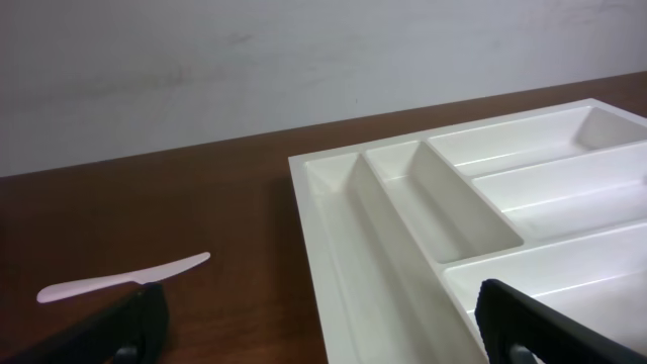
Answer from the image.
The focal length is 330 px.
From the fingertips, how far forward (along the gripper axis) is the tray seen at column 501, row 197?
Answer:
around 24.2 cm
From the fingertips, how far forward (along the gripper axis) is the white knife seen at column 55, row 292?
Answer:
around 18.1 cm
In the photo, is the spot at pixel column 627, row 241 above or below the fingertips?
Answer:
above
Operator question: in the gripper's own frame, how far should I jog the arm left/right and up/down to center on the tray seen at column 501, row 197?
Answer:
19.3 cm to the right, 9.9 cm down
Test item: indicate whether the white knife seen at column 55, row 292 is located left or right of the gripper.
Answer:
left
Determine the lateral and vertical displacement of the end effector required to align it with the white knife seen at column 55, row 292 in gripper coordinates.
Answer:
28.0 cm to the left, 17.9 cm down
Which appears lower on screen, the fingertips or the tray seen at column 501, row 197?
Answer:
the fingertips
